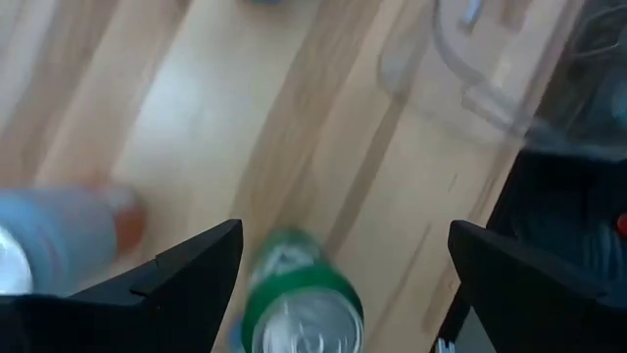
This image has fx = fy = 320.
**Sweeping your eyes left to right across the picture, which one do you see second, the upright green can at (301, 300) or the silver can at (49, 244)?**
The upright green can

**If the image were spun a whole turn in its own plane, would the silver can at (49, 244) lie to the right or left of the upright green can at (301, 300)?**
Left

